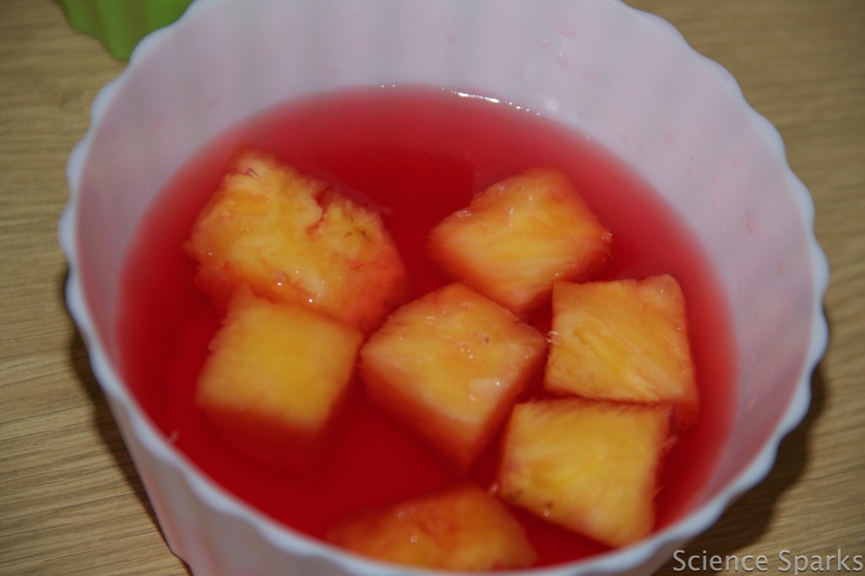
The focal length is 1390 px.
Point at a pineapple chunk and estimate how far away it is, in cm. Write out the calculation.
Location: (296, 244)
Edges: (204, 208), (406, 289)
Size in pixels = sqrt((406 - 204)^2 + (289 - 208)^2) = 218 px
True size: about 3.2 cm
Distance = focal length * true size / size in pixels = 1390 * 3.2 / 218 = 20.4 cm
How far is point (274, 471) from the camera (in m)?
0.19
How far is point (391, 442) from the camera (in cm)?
19.7
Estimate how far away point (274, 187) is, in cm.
20.6
